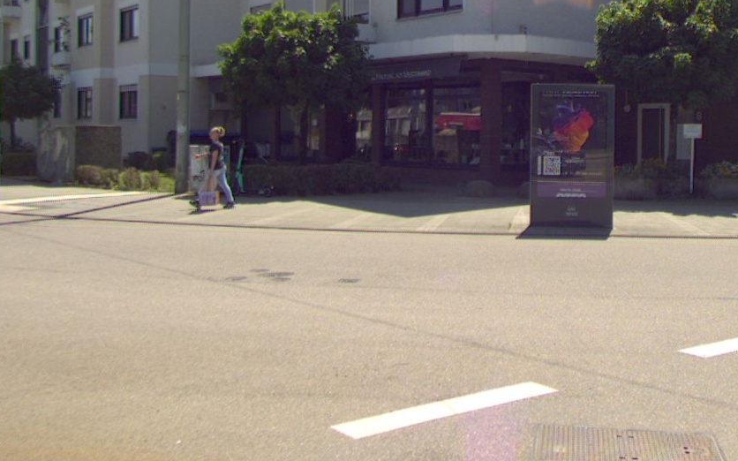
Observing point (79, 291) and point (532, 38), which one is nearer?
point (79, 291)

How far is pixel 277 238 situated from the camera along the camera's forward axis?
1344cm

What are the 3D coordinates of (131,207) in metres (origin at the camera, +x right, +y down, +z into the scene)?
(-4.69, -0.46, 18.18)

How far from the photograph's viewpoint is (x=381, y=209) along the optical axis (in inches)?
672

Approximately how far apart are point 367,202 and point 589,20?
982cm

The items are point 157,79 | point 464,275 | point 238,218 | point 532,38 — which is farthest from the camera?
point 157,79

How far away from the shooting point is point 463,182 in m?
23.1

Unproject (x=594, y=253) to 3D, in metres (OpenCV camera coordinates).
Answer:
(2.95, 0.31, 11.29)

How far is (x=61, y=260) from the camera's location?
11048mm

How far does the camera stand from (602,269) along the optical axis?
395 inches

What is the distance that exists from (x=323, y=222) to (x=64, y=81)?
26.9m

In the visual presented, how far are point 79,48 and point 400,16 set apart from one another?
15934 millimetres

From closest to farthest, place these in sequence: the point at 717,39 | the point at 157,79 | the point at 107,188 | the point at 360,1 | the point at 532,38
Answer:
the point at 717,39 < the point at 532,38 < the point at 107,188 < the point at 360,1 < the point at 157,79

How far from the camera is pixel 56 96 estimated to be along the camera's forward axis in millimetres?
40332

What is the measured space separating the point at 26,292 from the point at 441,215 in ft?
28.5

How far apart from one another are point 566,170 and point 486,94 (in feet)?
26.3

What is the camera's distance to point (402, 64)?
2254 cm

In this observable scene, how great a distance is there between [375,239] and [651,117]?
15011mm

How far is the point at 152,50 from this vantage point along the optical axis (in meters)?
31.2

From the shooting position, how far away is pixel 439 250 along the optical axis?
11817 mm

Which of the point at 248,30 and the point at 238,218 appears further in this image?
the point at 248,30

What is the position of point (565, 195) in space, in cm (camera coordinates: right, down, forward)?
(331, -55, 1451)

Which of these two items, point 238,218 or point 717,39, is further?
point 717,39
